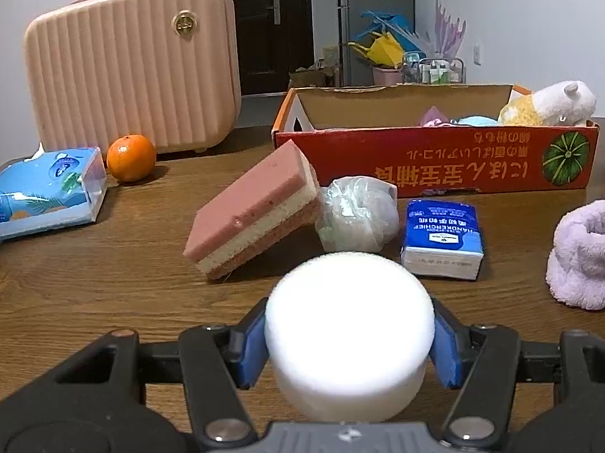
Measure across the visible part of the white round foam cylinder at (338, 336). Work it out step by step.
Real size ≈ 5.2 cm
Edge pixels: (266, 336), (433, 336)
Size in pixels = 433 - 266 = 167 px
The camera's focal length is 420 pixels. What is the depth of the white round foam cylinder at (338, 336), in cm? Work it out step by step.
Distance from the camera = focal length * real size / size in pixels = 420 * 5.2 / 167 = 13.1 cm
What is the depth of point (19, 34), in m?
2.09
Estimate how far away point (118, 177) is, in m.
0.45
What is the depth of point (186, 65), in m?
0.48
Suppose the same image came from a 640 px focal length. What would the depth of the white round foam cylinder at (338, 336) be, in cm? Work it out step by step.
Distance from the camera = focal length * real size / size in pixels = 640 * 5.2 / 167 = 19.9 cm
